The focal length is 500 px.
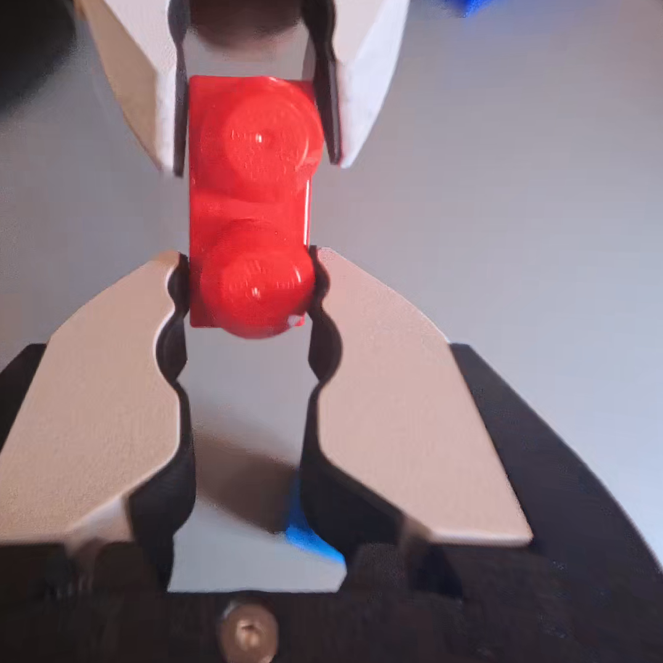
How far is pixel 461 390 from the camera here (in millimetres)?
90

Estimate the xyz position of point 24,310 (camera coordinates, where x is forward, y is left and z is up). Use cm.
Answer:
(22.4, 15.4, 1.2)

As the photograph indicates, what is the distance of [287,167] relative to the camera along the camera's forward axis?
0.107 metres

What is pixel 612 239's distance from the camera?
0.314 m

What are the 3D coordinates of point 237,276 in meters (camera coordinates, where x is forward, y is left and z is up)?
(0.108, 0.022, 0.013)

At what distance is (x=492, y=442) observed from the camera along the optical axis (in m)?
0.081

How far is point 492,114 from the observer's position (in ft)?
1.097

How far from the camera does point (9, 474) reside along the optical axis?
0.213 ft

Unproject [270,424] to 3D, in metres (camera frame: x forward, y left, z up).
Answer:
(0.233, 0.031, -0.041)

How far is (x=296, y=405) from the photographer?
0.239 metres

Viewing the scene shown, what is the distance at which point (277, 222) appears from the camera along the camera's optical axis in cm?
11.8

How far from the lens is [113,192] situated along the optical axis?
0.257 m
